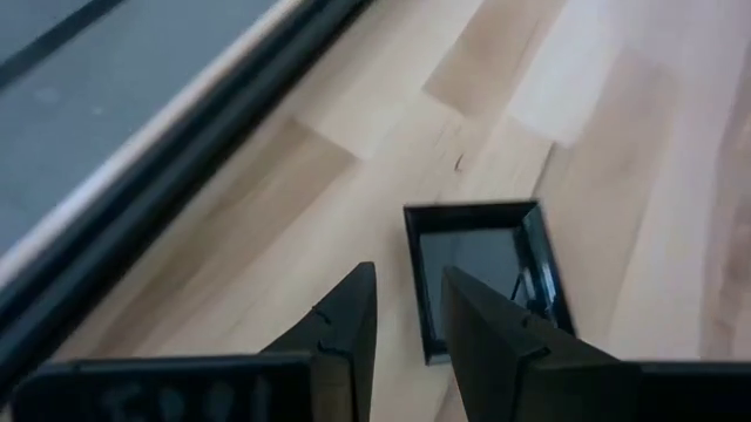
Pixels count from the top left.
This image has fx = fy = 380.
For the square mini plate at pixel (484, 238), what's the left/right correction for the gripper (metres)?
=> right 0.036
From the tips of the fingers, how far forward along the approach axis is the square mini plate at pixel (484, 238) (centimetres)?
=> 5.7
